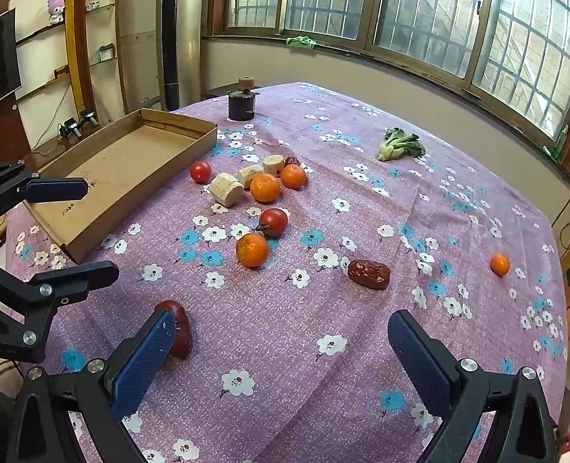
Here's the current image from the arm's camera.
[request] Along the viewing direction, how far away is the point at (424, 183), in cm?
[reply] Approximately 39.8 centimetres.
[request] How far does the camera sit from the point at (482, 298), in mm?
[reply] 241 millimetres, roughly.
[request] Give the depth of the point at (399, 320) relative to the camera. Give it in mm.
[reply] It's about 98 millimetres away.
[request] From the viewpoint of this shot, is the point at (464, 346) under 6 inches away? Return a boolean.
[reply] False
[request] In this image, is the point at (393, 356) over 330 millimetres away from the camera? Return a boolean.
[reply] False
